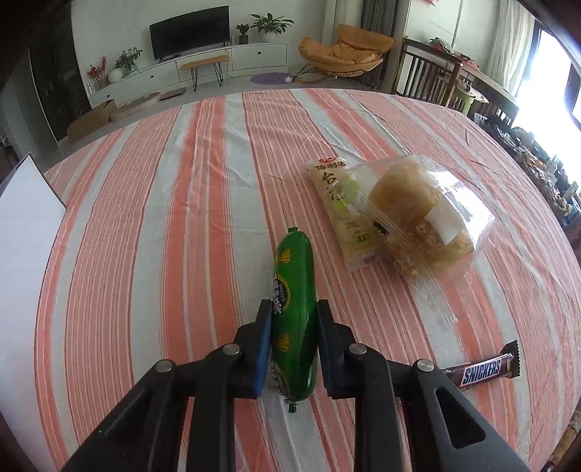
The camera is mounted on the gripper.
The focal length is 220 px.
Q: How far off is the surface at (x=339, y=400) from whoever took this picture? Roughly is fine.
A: 0.10 m.
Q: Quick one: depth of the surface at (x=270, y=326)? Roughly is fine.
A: 0.10 m.
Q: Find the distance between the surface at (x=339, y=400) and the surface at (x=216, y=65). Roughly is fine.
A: 2.62 m.
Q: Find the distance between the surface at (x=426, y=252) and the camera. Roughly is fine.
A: 0.10 m.
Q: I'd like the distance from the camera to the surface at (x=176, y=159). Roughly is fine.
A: 0.20 m.
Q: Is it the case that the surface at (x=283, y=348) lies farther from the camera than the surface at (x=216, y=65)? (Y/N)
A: N.
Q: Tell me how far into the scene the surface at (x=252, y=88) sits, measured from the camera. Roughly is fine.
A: 1.59 m.
